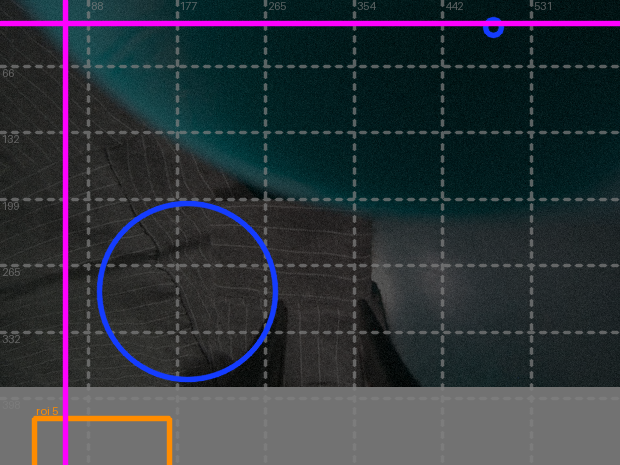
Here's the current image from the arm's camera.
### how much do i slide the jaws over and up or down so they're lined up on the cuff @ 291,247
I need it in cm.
1.1 centimeters left and 0.2 centimeters up.

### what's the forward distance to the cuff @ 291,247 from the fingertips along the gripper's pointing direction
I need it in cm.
3.7 centimeters.

